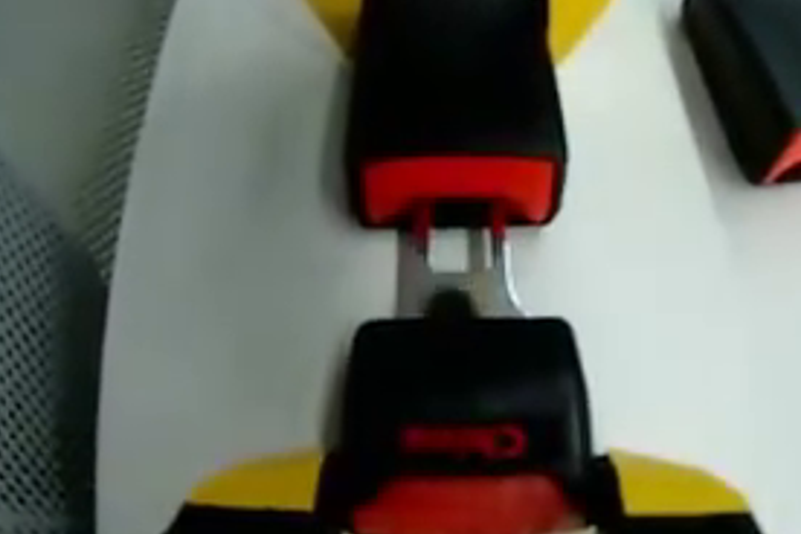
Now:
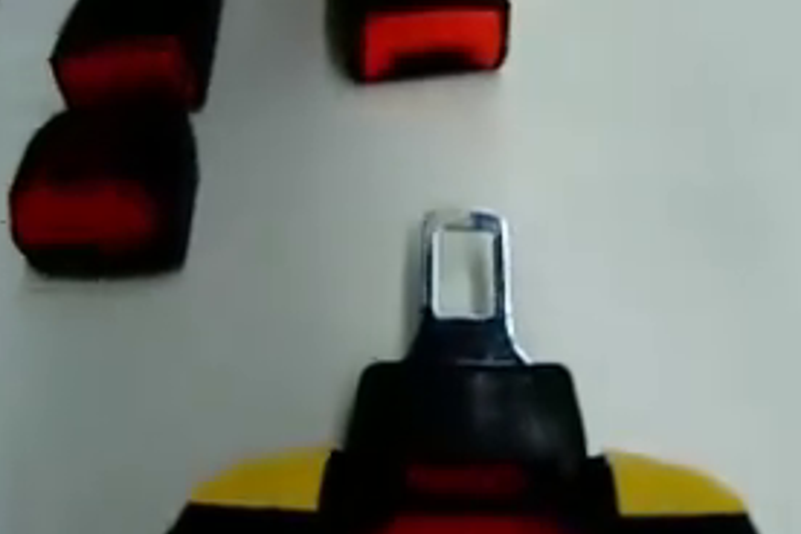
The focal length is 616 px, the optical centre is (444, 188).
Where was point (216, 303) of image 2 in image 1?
hidden
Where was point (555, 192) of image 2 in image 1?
out of view
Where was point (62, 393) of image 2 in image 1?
out of view
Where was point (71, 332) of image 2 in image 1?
hidden
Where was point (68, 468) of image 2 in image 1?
out of view
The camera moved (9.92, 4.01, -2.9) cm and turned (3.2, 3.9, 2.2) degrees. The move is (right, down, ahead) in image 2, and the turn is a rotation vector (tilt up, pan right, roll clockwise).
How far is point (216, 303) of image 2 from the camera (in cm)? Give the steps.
In image 1: hidden, so can't triangulate
Estimated depth ≈ 15.5 cm
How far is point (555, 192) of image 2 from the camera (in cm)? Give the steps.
In image 1: out of view, so can't triangulate
Estimated depth ≈ 17.7 cm
